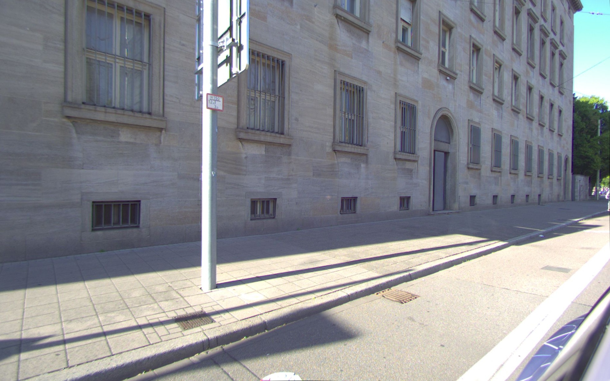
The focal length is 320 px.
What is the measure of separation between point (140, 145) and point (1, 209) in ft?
7.55

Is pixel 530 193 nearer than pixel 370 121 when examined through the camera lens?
No

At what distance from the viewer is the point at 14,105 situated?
199 inches

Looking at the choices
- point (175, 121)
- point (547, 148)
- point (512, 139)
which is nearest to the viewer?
point (175, 121)

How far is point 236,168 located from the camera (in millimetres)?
7643

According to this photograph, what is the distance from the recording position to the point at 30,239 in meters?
5.18

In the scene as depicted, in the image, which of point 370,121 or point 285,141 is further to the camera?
point 370,121

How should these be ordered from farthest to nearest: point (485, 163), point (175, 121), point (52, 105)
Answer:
point (485, 163)
point (175, 121)
point (52, 105)

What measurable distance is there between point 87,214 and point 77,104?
6.13ft

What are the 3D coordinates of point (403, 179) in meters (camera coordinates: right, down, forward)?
(4.02, -0.26, 12.34)

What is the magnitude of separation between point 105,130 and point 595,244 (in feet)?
39.3

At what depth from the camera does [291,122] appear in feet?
28.3

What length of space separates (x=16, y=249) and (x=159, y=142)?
2851mm

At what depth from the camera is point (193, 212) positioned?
6947mm

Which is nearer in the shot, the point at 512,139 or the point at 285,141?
the point at 285,141

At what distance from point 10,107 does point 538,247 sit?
1152cm

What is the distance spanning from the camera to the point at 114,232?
5976 millimetres

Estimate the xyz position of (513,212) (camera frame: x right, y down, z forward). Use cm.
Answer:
(1078, 127, 1595)

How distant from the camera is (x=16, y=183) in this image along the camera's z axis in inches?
200

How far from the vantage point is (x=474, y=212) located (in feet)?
51.0

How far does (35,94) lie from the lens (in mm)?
5221

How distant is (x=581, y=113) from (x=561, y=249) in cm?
4489

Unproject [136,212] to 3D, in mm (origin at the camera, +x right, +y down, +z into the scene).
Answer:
(-3306, 494, 6353)
